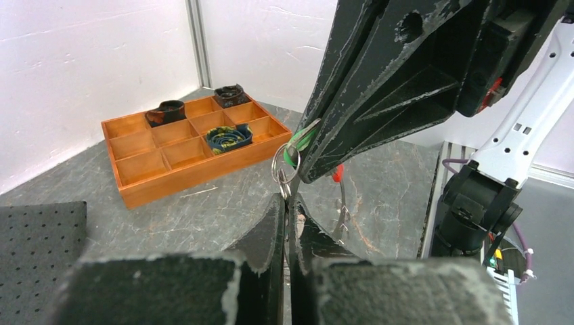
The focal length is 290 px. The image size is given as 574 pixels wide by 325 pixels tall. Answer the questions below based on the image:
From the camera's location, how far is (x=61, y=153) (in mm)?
625

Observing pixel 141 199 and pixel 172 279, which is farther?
pixel 141 199

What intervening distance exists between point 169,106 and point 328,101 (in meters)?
0.64

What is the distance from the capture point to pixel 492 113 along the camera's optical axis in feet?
2.05

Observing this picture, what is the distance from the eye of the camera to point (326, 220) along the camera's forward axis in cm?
50.5

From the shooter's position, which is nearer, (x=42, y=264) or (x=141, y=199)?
(x=42, y=264)

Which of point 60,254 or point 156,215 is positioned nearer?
point 60,254

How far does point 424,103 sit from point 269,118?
22.08 inches

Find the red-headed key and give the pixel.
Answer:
(338, 173)

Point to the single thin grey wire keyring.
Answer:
(274, 169)

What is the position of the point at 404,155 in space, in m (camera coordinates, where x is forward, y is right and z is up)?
(0.660, 0.255, 0.018)

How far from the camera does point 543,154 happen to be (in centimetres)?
61.6

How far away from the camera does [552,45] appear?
0.33 m

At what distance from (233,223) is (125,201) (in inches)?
7.46

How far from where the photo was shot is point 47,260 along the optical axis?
40.3cm

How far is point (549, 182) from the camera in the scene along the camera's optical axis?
23.76 inches

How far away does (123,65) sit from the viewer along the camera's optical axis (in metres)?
0.70

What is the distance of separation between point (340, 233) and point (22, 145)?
0.63 m

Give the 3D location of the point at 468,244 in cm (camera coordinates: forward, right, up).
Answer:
(43.4, 26.5, -12.0)
